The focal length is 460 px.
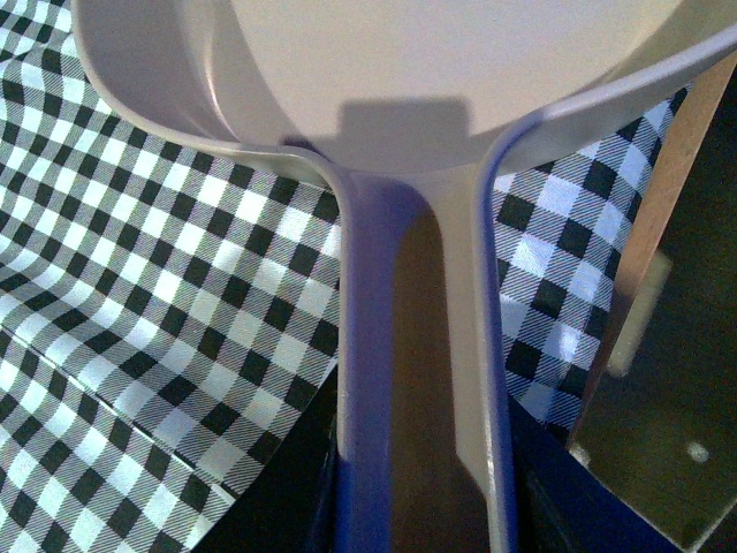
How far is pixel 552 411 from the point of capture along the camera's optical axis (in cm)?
14.0

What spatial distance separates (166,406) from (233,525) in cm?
11.4

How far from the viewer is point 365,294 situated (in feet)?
0.283

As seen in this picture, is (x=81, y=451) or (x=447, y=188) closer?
(x=447, y=188)

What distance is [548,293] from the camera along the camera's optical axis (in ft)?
0.470

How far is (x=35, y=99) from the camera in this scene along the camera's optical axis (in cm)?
23.6

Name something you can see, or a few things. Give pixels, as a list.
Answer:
- dustpan handle (420,347)

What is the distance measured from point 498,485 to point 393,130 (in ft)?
0.419

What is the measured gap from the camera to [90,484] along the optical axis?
0.173 meters

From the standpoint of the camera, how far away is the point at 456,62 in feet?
0.529

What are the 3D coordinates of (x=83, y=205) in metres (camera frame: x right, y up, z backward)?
(-0.133, 0.036, -0.213)

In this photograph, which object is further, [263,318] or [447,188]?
[263,318]

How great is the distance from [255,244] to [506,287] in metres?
0.094

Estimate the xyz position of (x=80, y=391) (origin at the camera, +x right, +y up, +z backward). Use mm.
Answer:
(-120, -45, -191)

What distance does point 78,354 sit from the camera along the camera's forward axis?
0.575 ft

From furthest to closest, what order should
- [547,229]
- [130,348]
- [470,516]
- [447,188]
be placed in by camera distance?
[130,348] → [547,229] → [447,188] → [470,516]

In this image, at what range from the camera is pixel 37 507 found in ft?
0.576

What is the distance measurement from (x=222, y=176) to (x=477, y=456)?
0.156 metres
